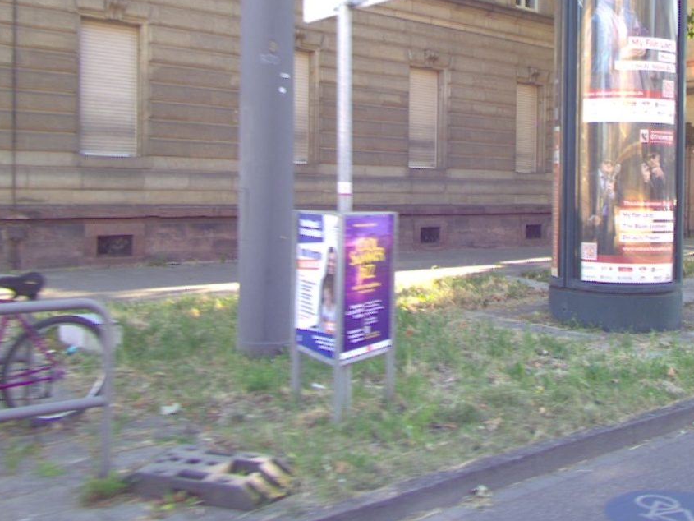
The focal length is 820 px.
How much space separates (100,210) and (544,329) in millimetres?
7974

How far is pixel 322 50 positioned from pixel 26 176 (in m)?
5.90

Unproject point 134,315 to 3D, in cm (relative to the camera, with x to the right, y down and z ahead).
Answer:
(-200, 50, 795)

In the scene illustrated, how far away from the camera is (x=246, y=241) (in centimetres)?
660

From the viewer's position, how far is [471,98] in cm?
1806

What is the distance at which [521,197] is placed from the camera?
1931 centimetres

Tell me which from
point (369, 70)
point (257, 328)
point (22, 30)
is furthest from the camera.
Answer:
point (369, 70)

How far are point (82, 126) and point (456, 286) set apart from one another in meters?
6.67

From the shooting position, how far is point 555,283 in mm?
9285

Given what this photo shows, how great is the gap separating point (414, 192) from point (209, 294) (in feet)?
30.0

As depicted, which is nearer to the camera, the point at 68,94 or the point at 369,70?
the point at 68,94

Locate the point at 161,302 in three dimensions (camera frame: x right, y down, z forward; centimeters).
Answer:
(-184, 40, 834)

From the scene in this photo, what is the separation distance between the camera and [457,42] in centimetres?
1768

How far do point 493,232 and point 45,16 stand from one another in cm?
1050

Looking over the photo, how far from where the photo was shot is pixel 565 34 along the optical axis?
892cm

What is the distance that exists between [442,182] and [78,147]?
784 centimetres

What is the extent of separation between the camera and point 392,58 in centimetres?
1659

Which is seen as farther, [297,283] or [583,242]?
[583,242]

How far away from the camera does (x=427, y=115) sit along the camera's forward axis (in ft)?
58.2

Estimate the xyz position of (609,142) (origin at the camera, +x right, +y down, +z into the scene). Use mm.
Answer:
(2863, -1230, 8644)

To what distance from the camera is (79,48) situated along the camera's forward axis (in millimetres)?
13028

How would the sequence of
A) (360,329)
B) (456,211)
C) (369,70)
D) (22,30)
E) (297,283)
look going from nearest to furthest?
(297,283) < (360,329) < (22,30) < (369,70) < (456,211)

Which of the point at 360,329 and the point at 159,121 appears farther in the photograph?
the point at 159,121
